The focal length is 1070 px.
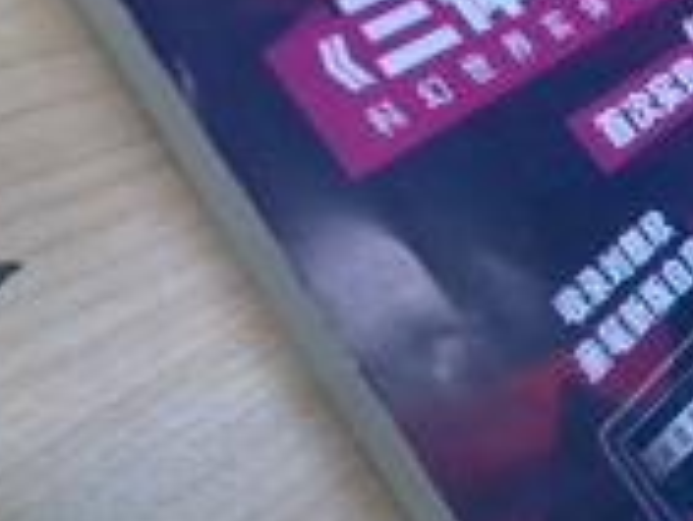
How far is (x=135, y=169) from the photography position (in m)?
0.15

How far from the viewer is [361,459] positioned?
0.14m

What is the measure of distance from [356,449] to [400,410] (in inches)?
0.46

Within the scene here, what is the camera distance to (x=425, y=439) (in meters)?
0.13

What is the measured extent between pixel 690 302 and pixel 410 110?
1.86 inches

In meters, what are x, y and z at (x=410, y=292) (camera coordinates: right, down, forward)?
(0.008, 0.004, 0.139)

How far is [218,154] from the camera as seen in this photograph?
140 mm

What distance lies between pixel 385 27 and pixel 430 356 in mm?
54

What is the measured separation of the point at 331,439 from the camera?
13.9 centimetres

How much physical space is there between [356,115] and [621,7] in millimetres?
58

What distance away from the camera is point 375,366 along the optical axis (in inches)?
5.20

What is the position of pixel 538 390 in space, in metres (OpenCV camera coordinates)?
(0.024, 0.016, 0.138)

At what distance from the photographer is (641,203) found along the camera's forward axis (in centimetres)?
16.0

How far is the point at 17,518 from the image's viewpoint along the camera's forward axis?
0.12 meters

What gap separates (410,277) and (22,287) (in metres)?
0.05

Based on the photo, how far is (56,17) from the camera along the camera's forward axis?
159mm

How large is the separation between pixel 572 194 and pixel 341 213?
3.6 cm

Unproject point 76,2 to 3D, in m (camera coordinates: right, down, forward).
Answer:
(-0.042, -0.040, 0.161)
